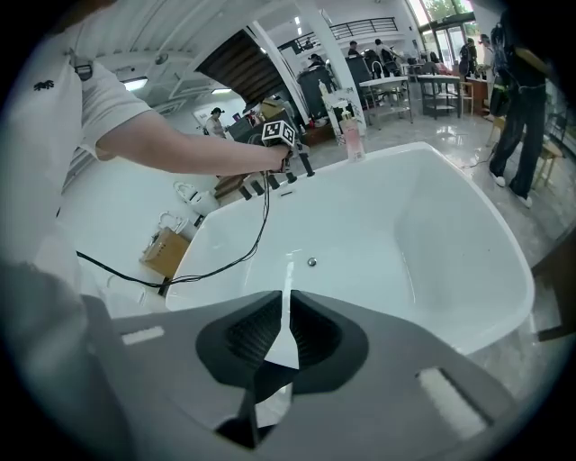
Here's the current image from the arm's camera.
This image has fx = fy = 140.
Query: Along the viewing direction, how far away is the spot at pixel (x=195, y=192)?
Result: 2625 mm.
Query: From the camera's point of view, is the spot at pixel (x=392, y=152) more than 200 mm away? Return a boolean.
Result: True
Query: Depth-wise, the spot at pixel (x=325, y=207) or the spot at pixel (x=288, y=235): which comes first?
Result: The spot at pixel (x=325, y=207).
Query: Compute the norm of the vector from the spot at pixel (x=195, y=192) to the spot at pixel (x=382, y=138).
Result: 3616 mm.
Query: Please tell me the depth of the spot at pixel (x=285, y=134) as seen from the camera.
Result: 361 mm.
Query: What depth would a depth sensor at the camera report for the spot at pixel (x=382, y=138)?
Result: 1551 mm.
